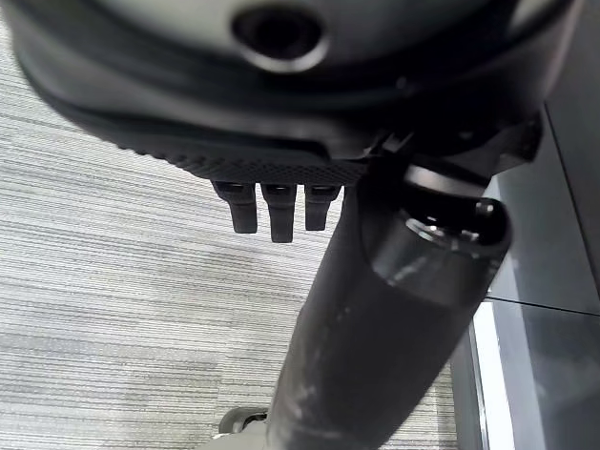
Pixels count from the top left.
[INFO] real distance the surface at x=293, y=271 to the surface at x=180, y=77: 58.6 cm
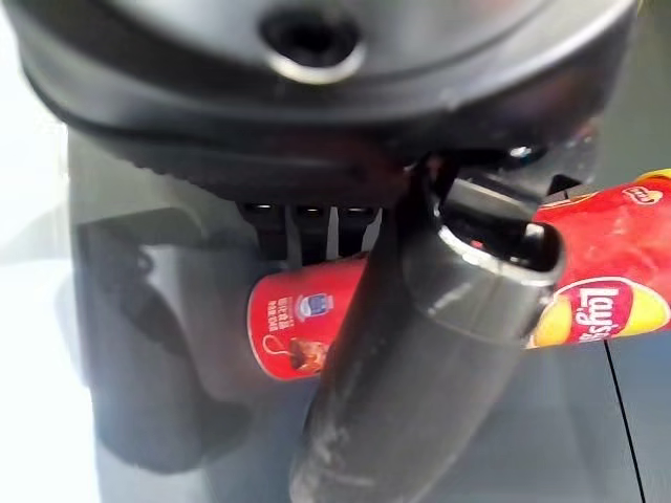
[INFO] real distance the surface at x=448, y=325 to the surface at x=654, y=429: 34.3 cm
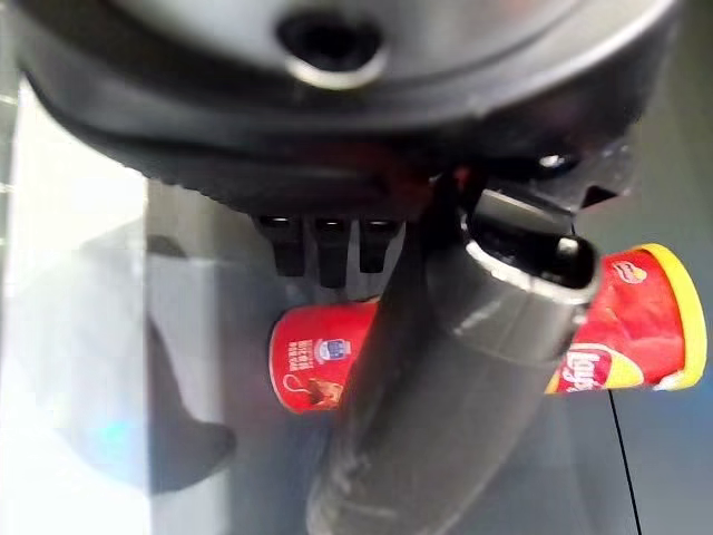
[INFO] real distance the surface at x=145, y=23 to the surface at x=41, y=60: 1.8 cm
